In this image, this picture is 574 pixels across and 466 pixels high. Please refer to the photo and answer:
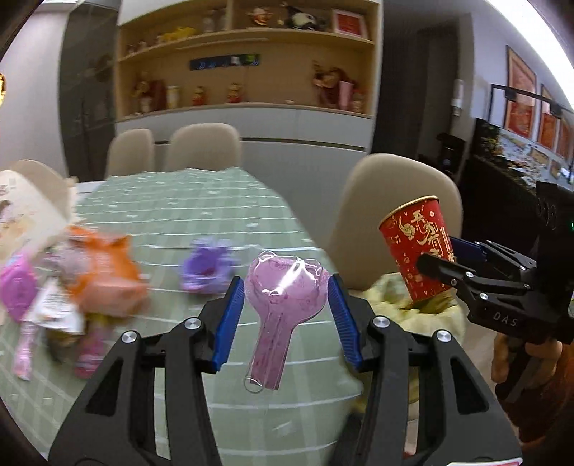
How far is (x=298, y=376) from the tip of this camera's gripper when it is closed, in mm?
132

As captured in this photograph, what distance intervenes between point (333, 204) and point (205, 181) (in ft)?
3.076

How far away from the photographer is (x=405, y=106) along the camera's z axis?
2.229 metres

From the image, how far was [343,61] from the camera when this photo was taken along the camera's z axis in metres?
1.096

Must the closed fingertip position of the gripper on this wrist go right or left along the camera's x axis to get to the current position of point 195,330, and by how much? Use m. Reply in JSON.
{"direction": "left", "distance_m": 0.033}

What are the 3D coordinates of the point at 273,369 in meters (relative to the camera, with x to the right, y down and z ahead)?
(-0.007, 0.082, 0.110)

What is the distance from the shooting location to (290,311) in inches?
4.88

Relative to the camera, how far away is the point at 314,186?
1.300 metres

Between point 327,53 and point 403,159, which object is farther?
point 327,53

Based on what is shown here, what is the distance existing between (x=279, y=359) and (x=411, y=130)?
3129 millimetres

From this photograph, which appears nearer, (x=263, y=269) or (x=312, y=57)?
(x=263, y=269)

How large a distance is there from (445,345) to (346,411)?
0.582ft

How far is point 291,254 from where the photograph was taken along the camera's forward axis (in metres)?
0.352

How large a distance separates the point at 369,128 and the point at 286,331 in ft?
4.125

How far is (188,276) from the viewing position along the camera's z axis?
25.3 cm

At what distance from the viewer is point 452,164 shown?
147.2 cm

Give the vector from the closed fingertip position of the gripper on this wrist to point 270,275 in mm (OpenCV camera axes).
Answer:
(-8, -7, 2)

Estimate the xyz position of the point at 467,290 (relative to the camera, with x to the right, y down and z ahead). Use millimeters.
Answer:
(124, 42, 107)

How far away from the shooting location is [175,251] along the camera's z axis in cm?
33.5

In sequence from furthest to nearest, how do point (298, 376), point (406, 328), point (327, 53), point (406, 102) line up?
point (406, 102)
point (327, 53)
point (406, 328)
point (298, 376)

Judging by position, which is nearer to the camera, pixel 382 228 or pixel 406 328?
pixel 382 228

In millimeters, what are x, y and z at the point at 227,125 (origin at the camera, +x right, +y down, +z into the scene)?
(-264, -475, 908)

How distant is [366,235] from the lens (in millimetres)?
604

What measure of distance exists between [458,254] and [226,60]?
5.137 feet

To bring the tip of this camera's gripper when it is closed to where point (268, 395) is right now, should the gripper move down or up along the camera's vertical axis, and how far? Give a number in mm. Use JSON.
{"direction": "down", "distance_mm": 127}

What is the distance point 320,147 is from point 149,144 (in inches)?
37.69

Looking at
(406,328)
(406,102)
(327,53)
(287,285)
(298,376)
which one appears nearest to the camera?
(287,285)
